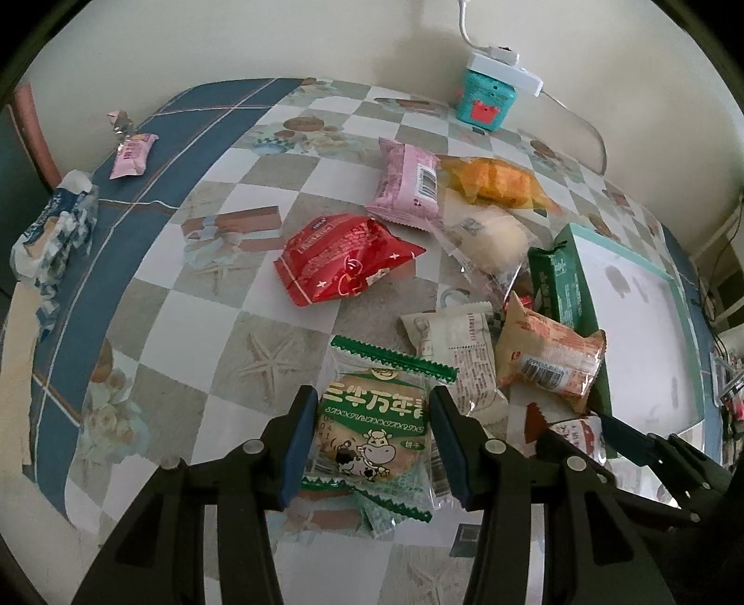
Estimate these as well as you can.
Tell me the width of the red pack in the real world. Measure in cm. 7.4
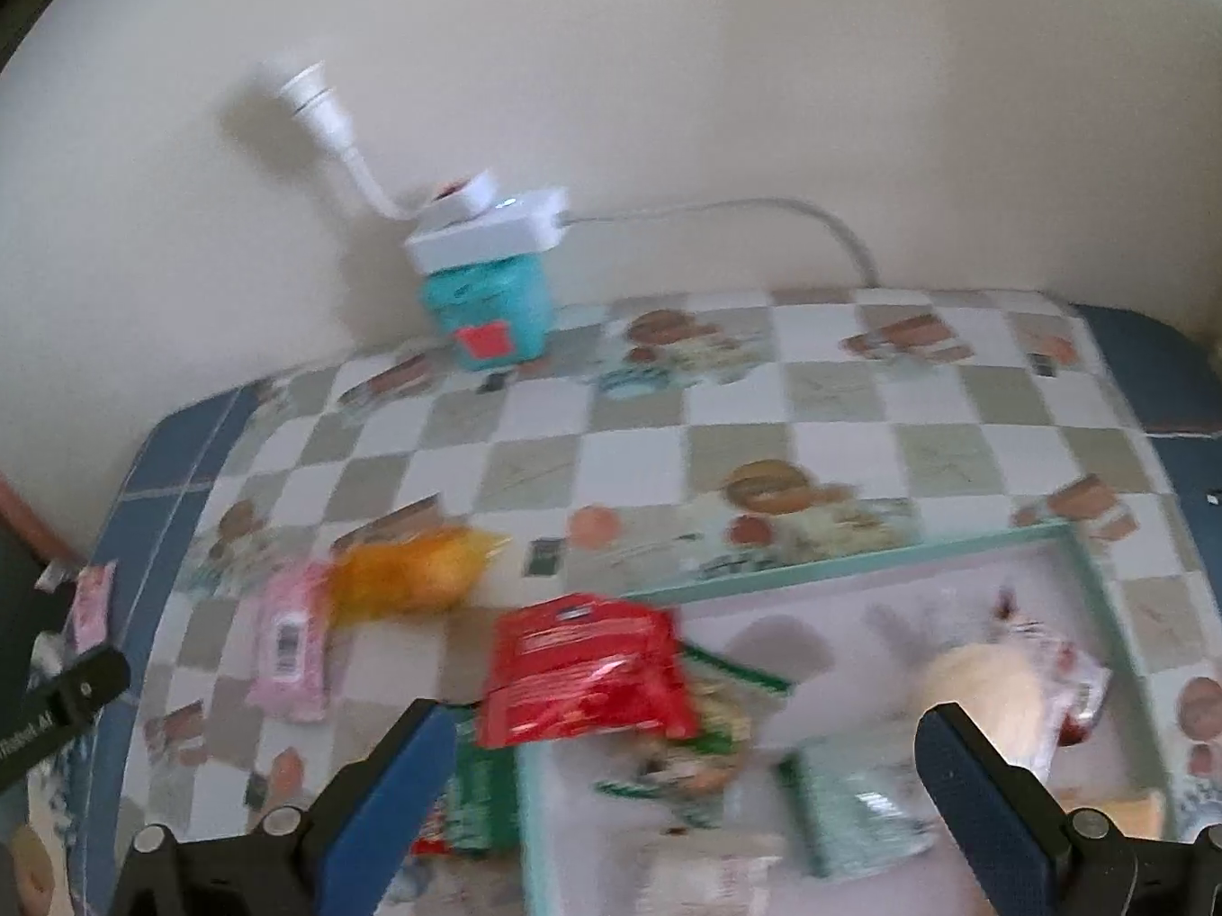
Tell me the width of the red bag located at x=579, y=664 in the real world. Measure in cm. 7.9
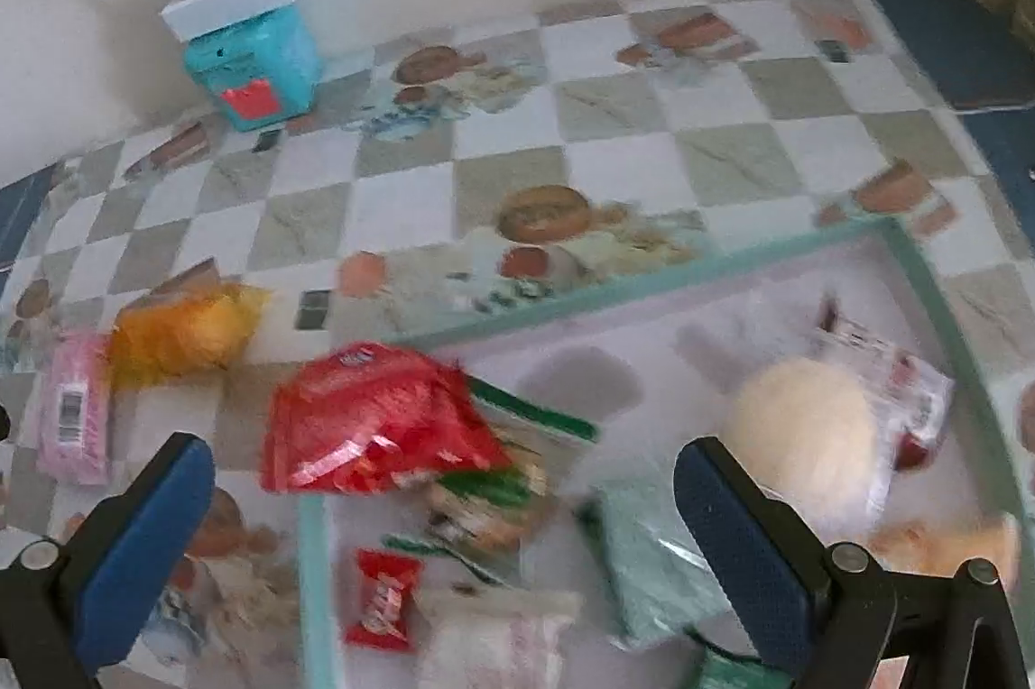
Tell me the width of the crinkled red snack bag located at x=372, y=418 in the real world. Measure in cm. 7.9
